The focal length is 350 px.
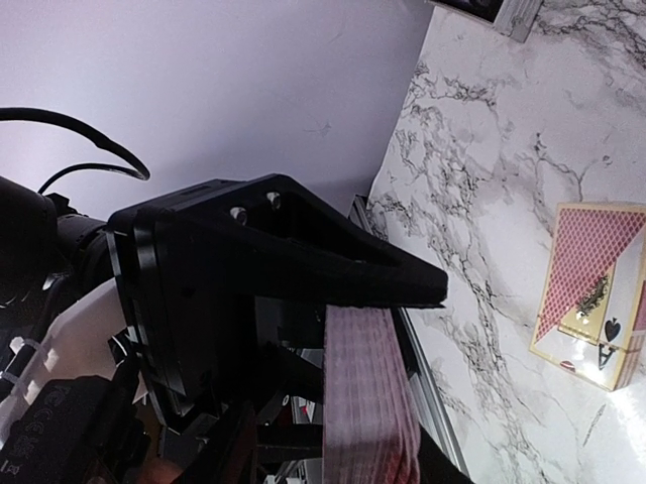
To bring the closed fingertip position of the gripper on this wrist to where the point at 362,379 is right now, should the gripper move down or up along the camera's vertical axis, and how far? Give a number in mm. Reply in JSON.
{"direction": "up", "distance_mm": 21}

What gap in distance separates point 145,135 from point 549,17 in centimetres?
51.3

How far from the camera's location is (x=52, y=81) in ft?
1.219

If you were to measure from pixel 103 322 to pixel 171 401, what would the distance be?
47 millimetres

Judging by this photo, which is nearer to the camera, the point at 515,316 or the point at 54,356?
the point at 54,356

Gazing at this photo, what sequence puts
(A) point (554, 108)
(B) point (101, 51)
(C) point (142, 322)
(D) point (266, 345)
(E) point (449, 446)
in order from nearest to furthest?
(C) point (142, 322) → (D) point (266, 345) → (A) point (554, 108) → (E) point (449, 446) → (B) point (101, 51)

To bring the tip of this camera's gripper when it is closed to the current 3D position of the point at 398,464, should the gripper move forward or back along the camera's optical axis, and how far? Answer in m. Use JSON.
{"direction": "back", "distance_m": 0.031}

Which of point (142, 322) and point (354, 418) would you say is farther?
point (142, 322)

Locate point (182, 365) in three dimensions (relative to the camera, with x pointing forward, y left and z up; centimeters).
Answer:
(10.4, 4.4, -4.1)

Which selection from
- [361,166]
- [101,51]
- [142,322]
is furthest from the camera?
[361,166]

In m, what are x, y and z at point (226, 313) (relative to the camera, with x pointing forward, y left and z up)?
(0.122, 0.032, -0.027)

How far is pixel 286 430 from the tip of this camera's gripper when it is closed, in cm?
3.9

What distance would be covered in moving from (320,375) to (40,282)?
137 mm

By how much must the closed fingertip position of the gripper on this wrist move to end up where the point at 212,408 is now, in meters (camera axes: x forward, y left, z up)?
(0.042, 0.046, -0.022)

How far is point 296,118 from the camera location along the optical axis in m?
0.479

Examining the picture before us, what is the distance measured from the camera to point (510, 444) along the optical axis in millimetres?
187

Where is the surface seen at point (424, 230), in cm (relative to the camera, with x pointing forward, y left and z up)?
(35.3, -11.4, 1.0)

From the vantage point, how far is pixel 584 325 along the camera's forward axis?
13.9 cm

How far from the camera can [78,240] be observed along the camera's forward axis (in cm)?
14.2

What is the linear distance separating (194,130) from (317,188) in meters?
0.216

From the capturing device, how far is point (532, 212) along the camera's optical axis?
210 millimetres

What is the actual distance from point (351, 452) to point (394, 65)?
0.486 metres

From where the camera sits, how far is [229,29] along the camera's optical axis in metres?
0.385

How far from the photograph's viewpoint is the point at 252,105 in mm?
459

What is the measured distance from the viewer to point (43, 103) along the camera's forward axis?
1.271ft

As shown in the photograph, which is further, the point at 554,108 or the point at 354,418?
the point at 554,108

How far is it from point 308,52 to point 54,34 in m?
0.367
